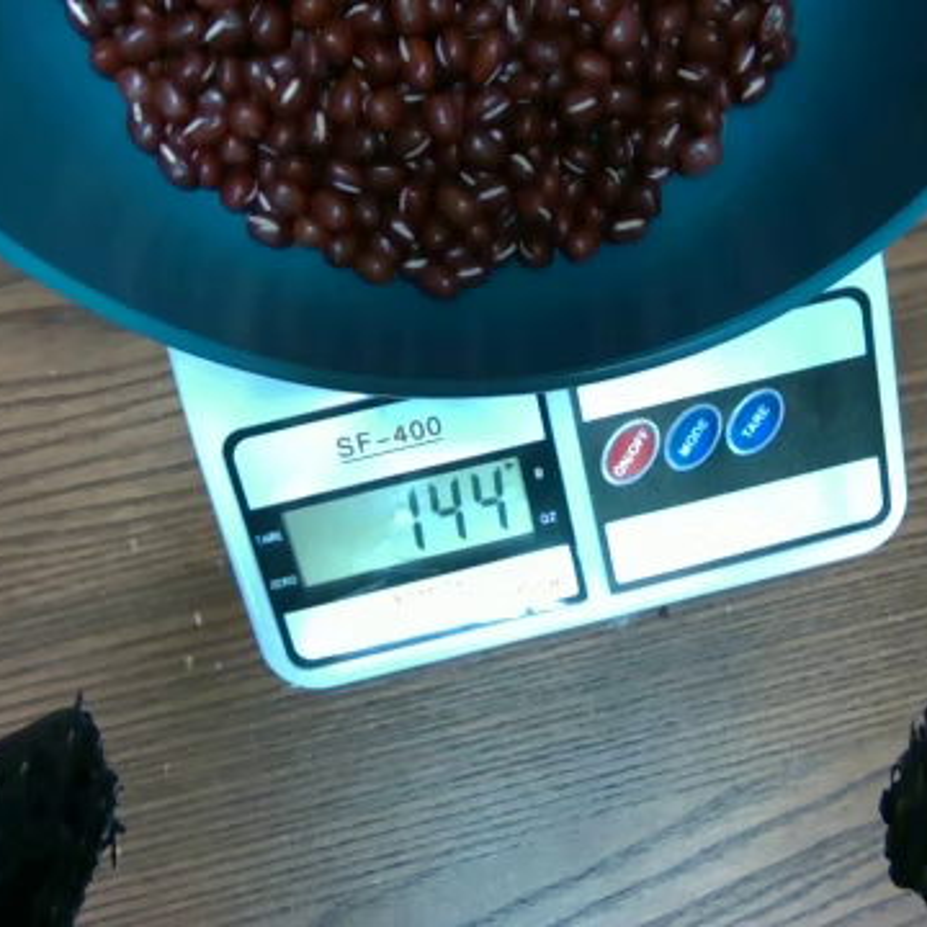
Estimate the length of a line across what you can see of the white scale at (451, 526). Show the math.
Real span ~ 15.3 cm
Edges: (219, 524), (901, 432)
Span in the image = sqrt((901 - 219)**2 + (524 - 432)**2) = 688 px
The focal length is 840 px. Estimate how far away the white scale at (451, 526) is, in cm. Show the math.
Distance = focal length * real span / span in the image = 840 * 15.3 / 688 = 18.7 cm
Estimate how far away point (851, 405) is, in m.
0.187
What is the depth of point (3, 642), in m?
0.196
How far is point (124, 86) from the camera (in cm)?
13.9
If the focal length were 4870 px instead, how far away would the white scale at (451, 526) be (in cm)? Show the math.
Distance = focal length * real span / span in the image = 4870 * 15.3 / 688 = 108.3 cm
